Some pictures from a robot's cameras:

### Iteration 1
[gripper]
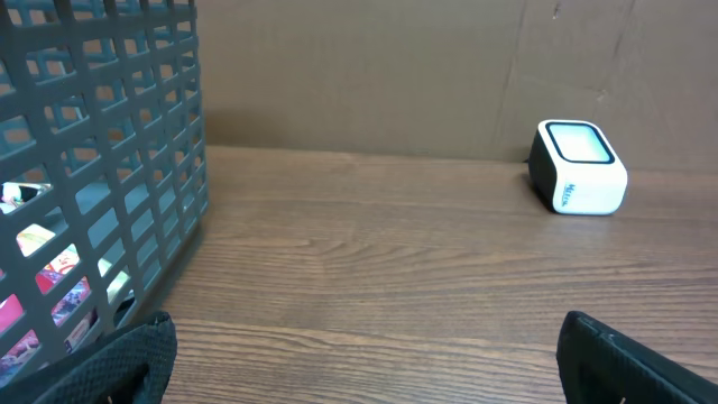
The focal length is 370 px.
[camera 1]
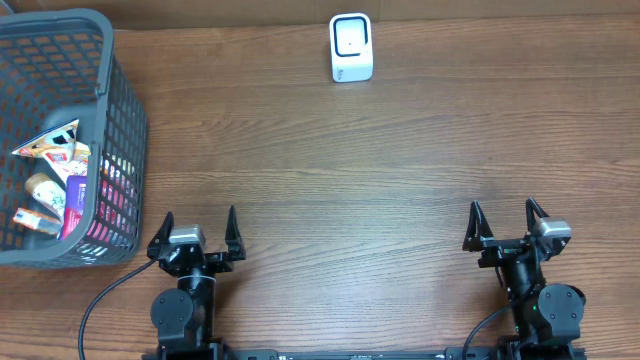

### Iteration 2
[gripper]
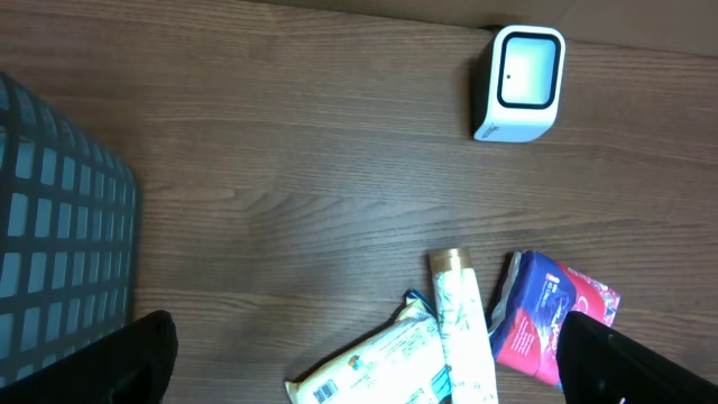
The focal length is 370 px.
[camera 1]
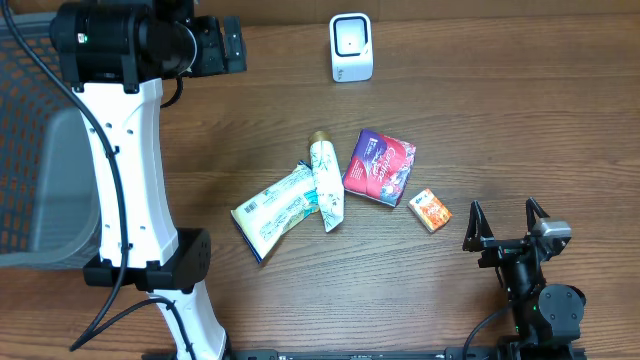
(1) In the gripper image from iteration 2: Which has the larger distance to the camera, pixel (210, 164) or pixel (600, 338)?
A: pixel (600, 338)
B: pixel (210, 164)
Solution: B: pixel (210, 164)
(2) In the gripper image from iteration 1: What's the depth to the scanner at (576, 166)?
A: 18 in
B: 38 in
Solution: A: 18 in
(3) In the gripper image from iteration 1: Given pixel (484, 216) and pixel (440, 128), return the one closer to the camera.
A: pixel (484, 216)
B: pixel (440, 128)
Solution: A: pixel (484, 216)
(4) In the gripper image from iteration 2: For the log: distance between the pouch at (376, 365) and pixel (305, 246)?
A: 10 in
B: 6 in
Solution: B: 6 in
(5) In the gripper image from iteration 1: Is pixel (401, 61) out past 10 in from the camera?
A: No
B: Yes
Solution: B: Yes
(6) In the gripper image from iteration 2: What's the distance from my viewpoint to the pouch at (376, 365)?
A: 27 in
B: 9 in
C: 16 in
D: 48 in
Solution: C: 16 in
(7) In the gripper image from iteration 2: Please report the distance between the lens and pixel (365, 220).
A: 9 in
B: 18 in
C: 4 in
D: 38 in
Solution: B: 18 in
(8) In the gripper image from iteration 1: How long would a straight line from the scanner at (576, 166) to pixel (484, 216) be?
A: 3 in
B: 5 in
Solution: B: 5 in
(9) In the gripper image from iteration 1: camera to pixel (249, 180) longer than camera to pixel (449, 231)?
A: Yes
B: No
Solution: A: Yes
